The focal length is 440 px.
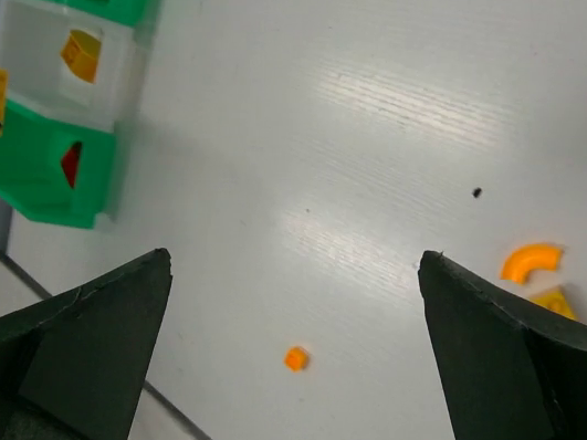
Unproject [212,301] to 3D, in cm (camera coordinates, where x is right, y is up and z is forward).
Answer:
(-8.5, -8.6, 46.6)

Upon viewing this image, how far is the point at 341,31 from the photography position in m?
0.366

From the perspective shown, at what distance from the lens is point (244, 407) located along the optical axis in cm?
45.0

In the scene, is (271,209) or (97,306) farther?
(271,209)

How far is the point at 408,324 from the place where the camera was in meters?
0.350

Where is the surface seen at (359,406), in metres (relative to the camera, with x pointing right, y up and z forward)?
(0.058, -0.161, 0.378)

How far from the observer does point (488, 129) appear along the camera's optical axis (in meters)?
0.307

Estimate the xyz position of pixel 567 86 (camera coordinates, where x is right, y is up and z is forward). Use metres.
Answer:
(0.183, 0.089, 0.279)

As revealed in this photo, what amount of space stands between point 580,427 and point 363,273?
1.015ft

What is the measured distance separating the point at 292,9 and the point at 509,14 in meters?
0.187

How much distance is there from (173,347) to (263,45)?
343mm

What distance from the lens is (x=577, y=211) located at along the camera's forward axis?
28.1 centimetres

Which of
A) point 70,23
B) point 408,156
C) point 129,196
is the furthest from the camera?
point 70,23

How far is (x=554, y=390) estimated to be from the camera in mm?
66

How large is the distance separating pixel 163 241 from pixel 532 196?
0.380 metres

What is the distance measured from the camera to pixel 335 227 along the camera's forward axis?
0.381 m

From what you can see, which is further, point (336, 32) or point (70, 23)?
point (70, 23)

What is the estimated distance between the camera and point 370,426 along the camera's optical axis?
373 millimetres

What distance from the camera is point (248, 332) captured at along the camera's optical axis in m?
0.441

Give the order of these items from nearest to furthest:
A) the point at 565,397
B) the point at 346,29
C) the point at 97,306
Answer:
the point at 565,397 → the point at 97,306 → the point at 346,29

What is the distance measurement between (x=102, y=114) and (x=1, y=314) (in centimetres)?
42.9

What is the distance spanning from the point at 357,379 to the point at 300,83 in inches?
10.53

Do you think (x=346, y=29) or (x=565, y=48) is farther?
(x=346, y=29)
